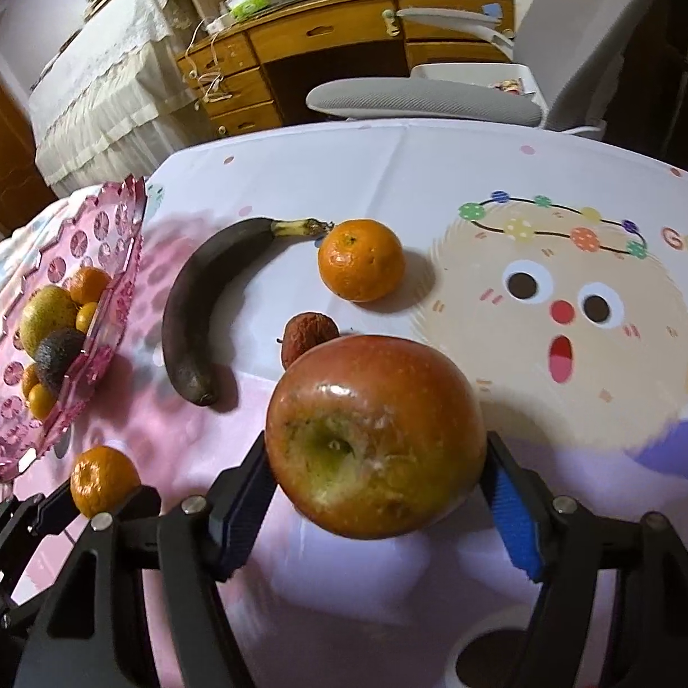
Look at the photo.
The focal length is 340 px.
Operator: If this image were projected onto a thin screen and watched from in front of the screen, would the orange seen at [360, 256] appear to the right or left of the dark banana?
Robot: Right.
Operator: Which way should the wrist shift in the image, right or left, to go from hovering above the dark banana to hovering above the orange seen at [360, 256]?
Robot: Right.
Operator: In a mirrored copy of this image, which would be further right, the apple or the yellow fruit seen at [86, 314]?
Robot: The yellow fruit.
Operator: From the camera's view, which side of the apple faces away from the yellow fruit seen at [86, 314], left or right, so a sideways reach there won't hit the yellow fruit seen at [86, 314]?
Robot: Right.
Operator: If you pan a magnifier upward starting at the photo's bottom edge, which of the dark banana or the apple does it pass over first?
Robot: The apple.
Operator: A helper must lay a rope straight from the camera to one object. Which requires the longest rope, the yellow fruit seen at [86, 314] or the apple?
Robot: The yellow fruit.
